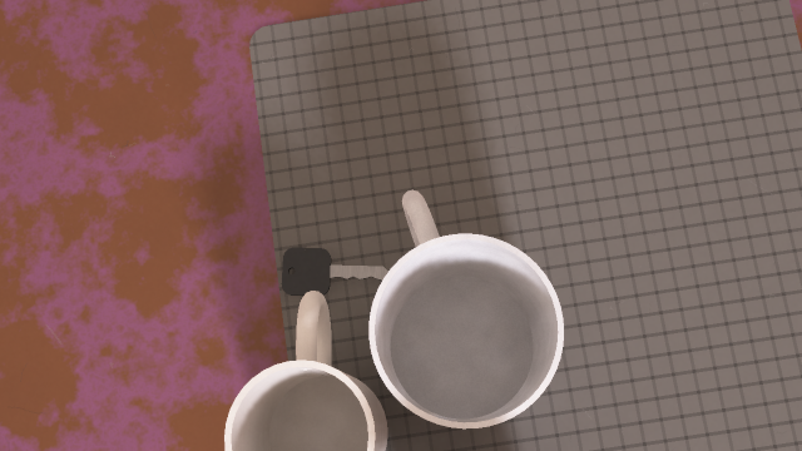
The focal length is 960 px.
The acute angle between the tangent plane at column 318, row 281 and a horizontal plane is 0 deg.
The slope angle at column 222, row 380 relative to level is 0 deg.
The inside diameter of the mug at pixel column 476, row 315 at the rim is 80 mm.
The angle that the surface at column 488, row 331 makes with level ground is 0 deg.
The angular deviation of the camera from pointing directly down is 12 deg.
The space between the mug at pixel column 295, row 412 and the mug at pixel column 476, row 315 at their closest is 10 mm.
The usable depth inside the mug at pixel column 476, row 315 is 101 mm.
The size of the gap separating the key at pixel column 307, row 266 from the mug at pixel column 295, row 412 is 27 mm.
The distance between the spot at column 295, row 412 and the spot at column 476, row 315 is 111 mm.
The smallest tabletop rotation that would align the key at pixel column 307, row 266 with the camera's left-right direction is 2 deg.
